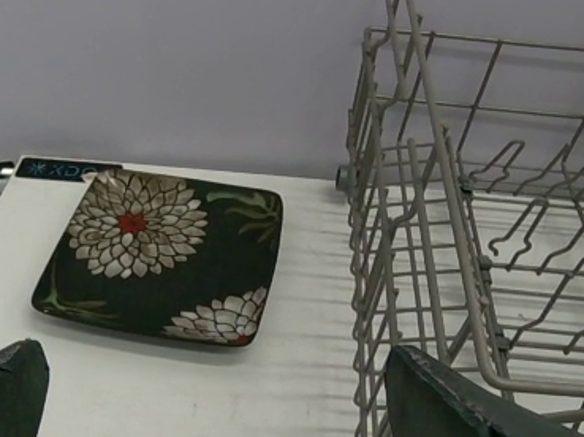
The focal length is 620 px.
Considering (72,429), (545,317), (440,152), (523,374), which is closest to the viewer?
(440,152)

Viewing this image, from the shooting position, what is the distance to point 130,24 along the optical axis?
569mm

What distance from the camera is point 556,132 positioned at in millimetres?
653

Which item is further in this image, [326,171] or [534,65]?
[326,171]

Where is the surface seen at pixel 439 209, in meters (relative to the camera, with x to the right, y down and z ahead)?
(0.146, -0.007, 0.641)

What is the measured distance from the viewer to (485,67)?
608 mm

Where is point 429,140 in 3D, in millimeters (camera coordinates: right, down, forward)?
(138, -77, 656)

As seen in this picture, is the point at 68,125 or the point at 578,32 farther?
the point at 68,125

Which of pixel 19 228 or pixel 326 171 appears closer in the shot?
pixel 19 228

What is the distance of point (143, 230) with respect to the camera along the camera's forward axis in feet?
1.911

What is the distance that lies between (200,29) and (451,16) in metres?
0.221

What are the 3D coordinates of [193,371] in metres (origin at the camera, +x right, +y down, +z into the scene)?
(-0.079, 0.123, 0.486)

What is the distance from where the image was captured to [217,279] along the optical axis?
21.54 inches

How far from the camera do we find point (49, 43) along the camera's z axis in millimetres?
577

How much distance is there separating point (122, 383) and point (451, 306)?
26.7cm

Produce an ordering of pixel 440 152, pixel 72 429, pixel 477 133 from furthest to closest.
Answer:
pixel 477 133
pixel 72 429
pixel 440 152

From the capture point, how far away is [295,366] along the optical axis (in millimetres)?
499

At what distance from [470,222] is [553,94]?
140 millimetres

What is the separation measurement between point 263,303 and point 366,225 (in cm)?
14.3

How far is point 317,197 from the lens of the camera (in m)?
0.658

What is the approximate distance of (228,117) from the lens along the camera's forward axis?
0.637 meters

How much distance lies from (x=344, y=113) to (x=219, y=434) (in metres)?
0.340

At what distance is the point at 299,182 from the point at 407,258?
0.498ft
